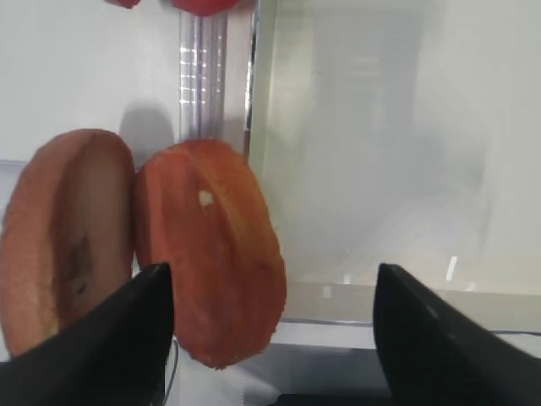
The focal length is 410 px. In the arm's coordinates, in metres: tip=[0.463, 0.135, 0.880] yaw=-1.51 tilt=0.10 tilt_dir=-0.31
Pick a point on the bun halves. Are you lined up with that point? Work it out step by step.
Bun halves: pixel (139, 245)
Spot straight below the gripper: (271, 250)
Offset right in the image ≈ -0.059 m
Offset up in the image ≈ -0.020 m
Image right, in the arm's axes = (cos(yaw), sin(yaw)) = (cos(-1.51), sin(-1.51)) = (0.061, -0.998)
Image up, in the arm's axes = (-sin(yaw), cos(yaw)) = (0.998, 0.061)
Move = offset right × image right + offset up × image up = -0.059 × (0.061, -0.998) + (-0.020) × (0.998, 0.061) = (-0.024, 0.058) m
Goal = tip + move = (0.463, 0.135) + (-0.024, 0.058) = (0.439, 0.193) m
Distance to move = √((-0.024)² + 0.058²) = 0.063 m
Lined up (within 0.02 m)? 0.063 ≥ 0.02, so no
